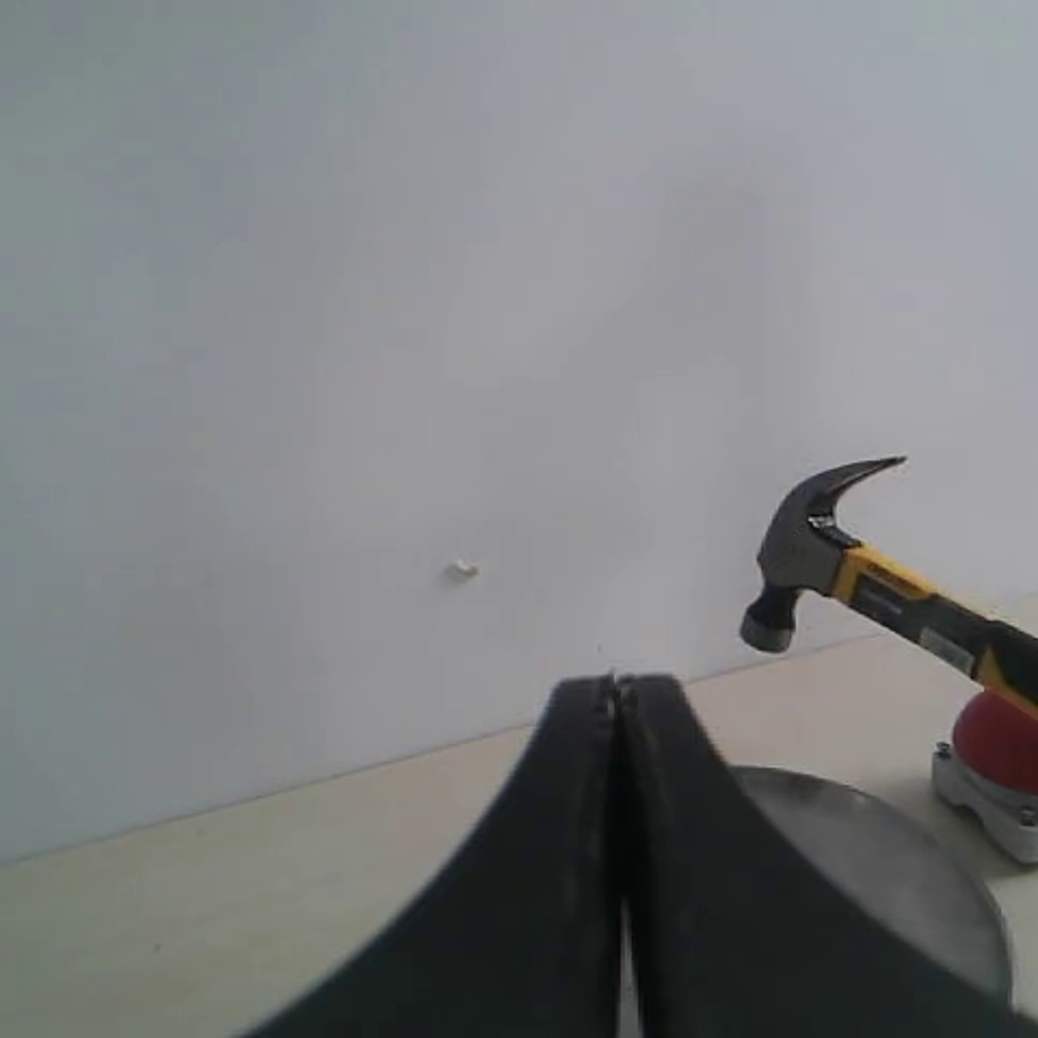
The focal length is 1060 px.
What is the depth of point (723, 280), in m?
0.676
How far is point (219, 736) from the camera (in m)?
0.659
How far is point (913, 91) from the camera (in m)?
0.680
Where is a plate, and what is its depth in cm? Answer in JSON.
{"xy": [896, 876], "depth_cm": 55.0}
